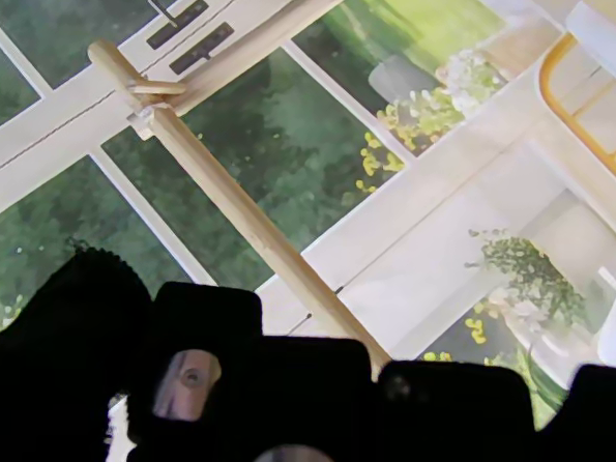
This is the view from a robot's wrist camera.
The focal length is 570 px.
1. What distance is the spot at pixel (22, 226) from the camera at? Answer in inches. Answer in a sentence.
The spot at pixel (22, 226) sits about 20 inches away.
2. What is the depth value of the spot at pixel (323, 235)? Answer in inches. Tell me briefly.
Estimated at 21 inches.
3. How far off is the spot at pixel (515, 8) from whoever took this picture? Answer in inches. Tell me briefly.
Roughly 23 inches.
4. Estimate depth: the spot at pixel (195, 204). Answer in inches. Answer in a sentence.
I'd say 21 inches.
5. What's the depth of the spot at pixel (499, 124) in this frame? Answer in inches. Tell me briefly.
Somewhere near 22 inches.
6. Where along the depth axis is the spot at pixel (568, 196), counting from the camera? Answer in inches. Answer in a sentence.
Its depth is about 22 inches.
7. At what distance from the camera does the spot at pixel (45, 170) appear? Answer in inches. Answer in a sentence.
Its depth is about 21 inches.
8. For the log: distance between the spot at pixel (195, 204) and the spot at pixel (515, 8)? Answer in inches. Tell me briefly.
Just about 14 inches.
